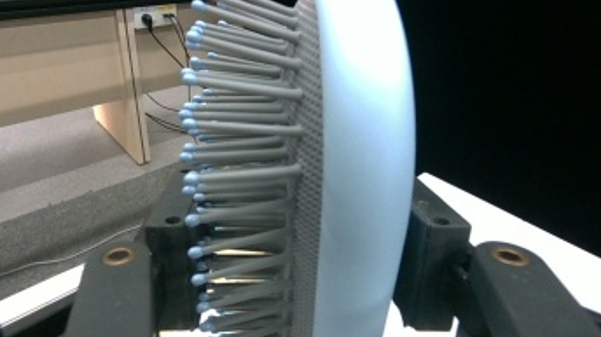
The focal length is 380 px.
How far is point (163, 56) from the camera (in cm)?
154.7
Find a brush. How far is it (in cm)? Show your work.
Position in the image: (297, 116)
Opposite edges: (189, 164), (413, 164)
Apparent span = 413 - 189 = 224 px
Real span ≈ 4.8 cm
Depth = focal length × real span / apparent span = 380 × 4.8 / 224 = 8.1 cm
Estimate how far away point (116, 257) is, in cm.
7.2
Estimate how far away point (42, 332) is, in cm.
6.5
